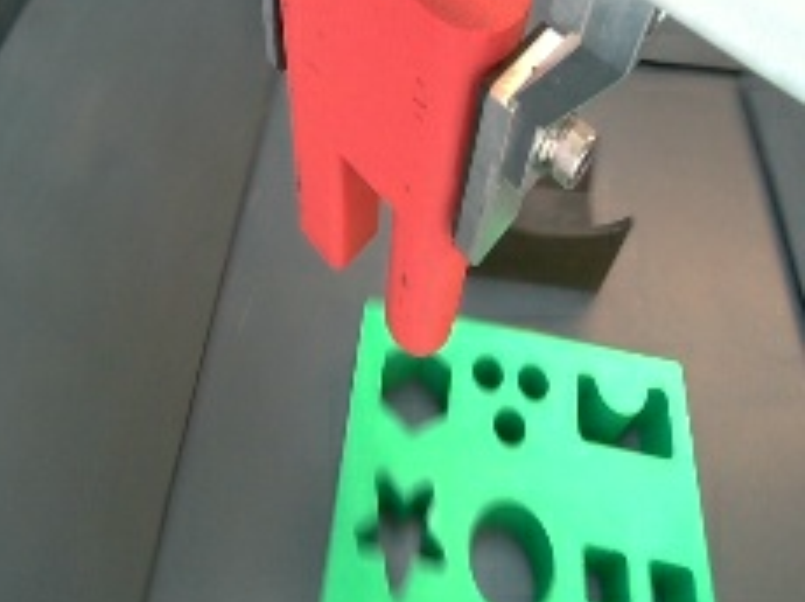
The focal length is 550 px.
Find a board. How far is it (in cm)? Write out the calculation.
Position in the image: (512, 502)
Endpoints: (337, 490), (698, 490)
Size in the image = 698 - 337 = 361 px
True size ≈ 23.3 cm
Distance = focal length · true size / size in the image = 550 · 23.3 / 361 = 35.5 cm
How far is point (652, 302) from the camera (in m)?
0.465
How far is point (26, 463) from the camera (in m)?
0.337
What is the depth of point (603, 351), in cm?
39.3
